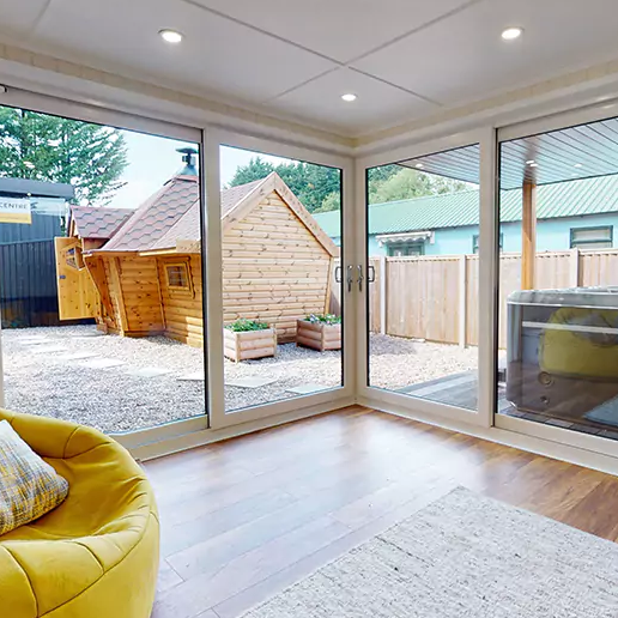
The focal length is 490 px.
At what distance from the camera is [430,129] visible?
3617mm

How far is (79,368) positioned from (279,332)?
68.3 inches

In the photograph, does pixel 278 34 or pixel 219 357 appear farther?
pixel 219 357

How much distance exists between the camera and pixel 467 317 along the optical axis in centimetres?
370

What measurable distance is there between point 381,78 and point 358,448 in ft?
7.87

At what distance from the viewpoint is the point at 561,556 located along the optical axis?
203 cm

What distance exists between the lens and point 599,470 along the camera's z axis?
2.89 metres

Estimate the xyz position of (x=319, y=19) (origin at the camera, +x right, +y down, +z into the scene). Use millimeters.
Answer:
(48, -1364, 2281)

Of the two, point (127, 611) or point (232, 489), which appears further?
point (232, 489)

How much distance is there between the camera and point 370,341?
442cm

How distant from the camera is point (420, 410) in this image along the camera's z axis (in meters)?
3.95

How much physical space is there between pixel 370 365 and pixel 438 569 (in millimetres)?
2527

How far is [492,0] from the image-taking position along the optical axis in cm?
210

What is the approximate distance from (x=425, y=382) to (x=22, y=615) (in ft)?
11.1

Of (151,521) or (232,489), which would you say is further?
(232,489)

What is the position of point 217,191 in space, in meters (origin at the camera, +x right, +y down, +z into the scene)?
(-0.64, -0.83, 3.44)

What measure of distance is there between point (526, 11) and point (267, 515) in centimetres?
267

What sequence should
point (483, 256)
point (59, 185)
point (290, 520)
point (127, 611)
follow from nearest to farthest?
1. point (127, 611)
2. point (290, 520)
3. point (59, 185)
4. point (483, 256)

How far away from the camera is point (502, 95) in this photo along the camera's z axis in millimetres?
3177

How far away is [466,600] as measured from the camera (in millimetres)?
1769

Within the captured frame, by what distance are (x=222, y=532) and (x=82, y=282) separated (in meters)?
1.74

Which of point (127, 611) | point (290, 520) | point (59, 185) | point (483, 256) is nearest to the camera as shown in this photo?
point (127, 611)

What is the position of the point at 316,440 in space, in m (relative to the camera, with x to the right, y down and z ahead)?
(0.06, 0.94, 3.52)
